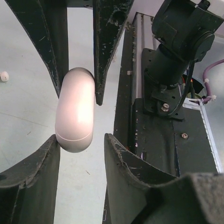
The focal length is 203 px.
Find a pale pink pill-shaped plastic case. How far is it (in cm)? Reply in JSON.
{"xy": [74, 112], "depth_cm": 12.1}
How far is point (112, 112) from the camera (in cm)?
32.9
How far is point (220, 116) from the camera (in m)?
0.361
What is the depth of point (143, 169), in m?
0.083
